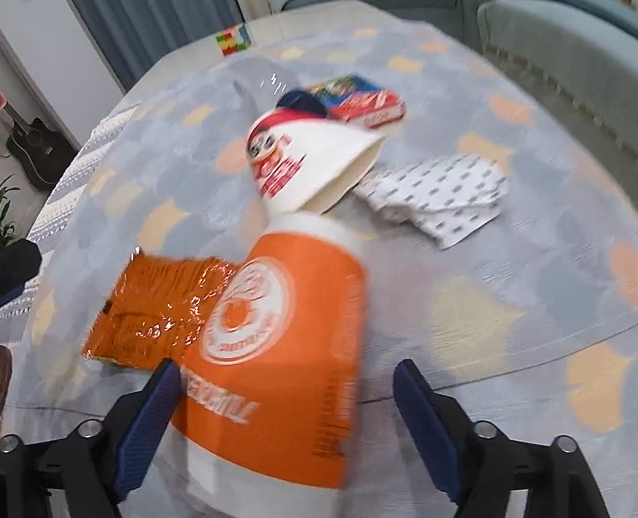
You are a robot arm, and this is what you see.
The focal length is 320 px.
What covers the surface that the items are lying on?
A grey-blue cloth with yellow and orange patches
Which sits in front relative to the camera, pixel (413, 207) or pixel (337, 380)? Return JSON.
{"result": "pixel (337, 380)"}
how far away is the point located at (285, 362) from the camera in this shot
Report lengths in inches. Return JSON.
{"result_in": 4.0}
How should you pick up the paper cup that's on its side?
Grip it gently, because its thin paper wall could crumple.
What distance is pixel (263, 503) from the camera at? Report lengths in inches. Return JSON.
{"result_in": 3.0}
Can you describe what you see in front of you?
An orange and white container lies between my gripper's dark fingers, with a shiny orange packet beside it. Behind them are a white paper cup with red print lying on its side, a crumpled white napkin or cloth with dark marks, a red and blue packet and a small multicoloured cube. A guitar leans in the background on the left, and there is pale upholstered seating on the right.
